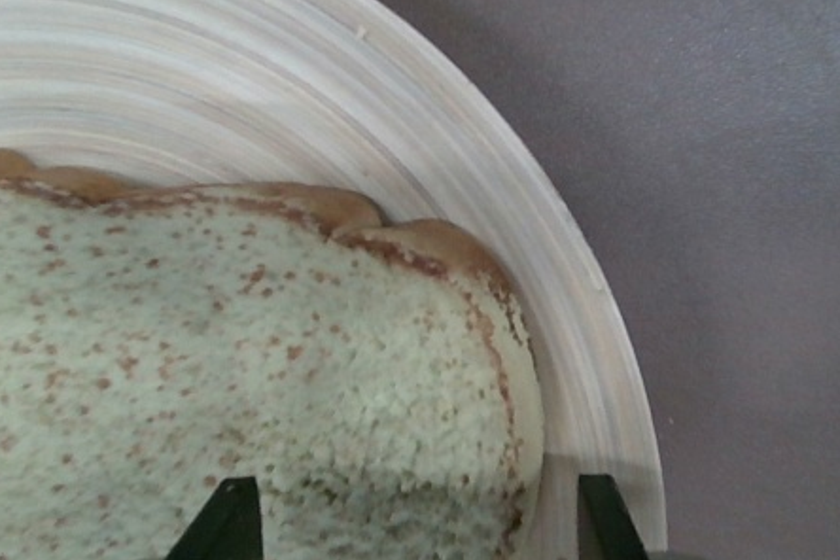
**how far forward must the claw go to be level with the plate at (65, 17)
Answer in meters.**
For the fingertips to be even with the plate at (65, 17), the arm must advance 0.006 m.

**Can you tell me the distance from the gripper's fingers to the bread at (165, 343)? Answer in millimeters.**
The distance separating the bread at (165, 343) from the fingertips is 67 mm.

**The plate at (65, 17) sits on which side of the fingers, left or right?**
The side of the gripper that the plate at (65, 17) is on is the left.

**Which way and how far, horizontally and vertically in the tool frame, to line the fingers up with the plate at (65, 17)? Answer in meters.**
The sideways and vertical offset from the gripper's axis to the plate at (65, 17) is 0.075 m left and 0.107 m up.

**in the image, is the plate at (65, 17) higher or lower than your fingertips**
The plate at (65, 17) is higher in the image.

